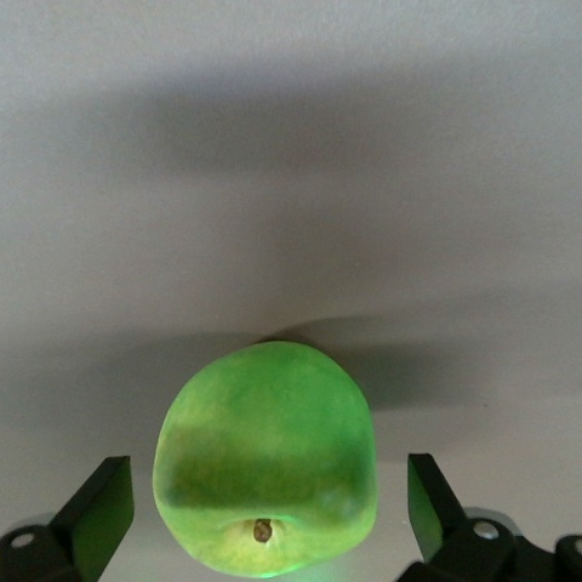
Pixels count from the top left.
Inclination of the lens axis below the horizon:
58°
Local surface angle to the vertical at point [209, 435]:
23°
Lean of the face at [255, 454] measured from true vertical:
39°
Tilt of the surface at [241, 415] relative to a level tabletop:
77°
